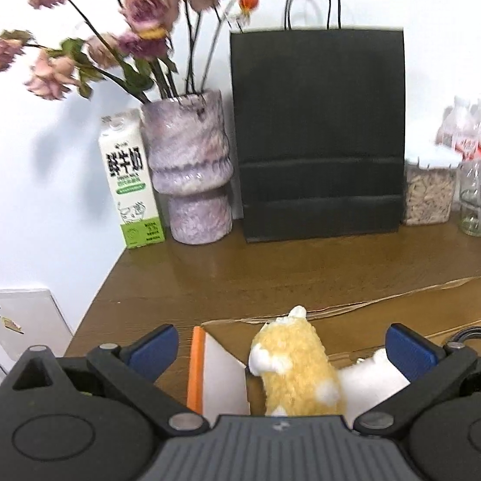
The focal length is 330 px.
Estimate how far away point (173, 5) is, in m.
0.288
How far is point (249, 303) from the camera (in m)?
0.400
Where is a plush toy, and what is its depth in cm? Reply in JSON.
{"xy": [288, 357], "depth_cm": 22.4}
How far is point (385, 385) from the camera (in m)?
0.226
